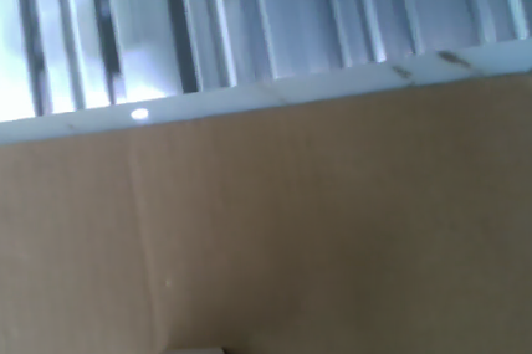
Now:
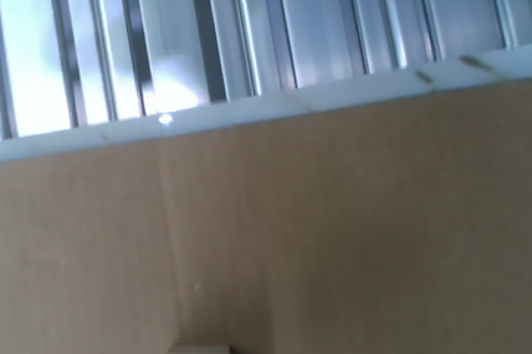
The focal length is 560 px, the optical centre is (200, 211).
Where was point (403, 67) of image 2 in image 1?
[380, 61]
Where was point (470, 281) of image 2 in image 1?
[451, 280]
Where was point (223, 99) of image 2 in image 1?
[196, 91]
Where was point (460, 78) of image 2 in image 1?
[439, 74]
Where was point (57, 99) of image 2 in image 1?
[21, 90]
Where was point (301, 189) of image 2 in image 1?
[277, 184]
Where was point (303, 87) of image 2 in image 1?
[279, 79]
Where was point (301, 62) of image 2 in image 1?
[277, 56]
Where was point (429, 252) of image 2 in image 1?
[409, 250]
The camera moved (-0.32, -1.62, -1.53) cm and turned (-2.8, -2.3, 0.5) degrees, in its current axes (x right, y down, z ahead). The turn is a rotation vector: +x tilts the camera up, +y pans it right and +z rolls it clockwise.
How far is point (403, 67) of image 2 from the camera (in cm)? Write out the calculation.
In image 1: (380, 61)
Lens distortion: small
Corrected for the turn = (380, 61) rotated by (2.8, 2.3, -0.5) degrees = (407, 27)
Disparity in y = 27 - 67 = -40 px
Pixels from centre = 27 - 211 = -184 px
Depth = (focal length × move down - pixels from centre × move ahead) / disparity = (560 × (-1.62) - (-184) × (-1.53)) / (-40) = (-907.2 - 281.52) / (-40) = -1188.72 / (-40) = 29.7 cm
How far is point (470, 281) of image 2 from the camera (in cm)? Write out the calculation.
In image 1: (451, 280)
Lens distortion: small
Corrected for the turn = (451, 280) rotated by (2.8, 2.3, -0.5) degrees = (478, 251)
Disparity in y = 251 - 281 = -30 px
Pixels from centre = 251 - 211 = 40 px
Depth = (focal length × move down - pixels from centre × move ahead) / disparity = (560 × (-1.62) - 40 × (-1.53)) / (-30) = (-907.2 - (-61.2)) / (-30) = -846 / (-30) = 28.2 cm
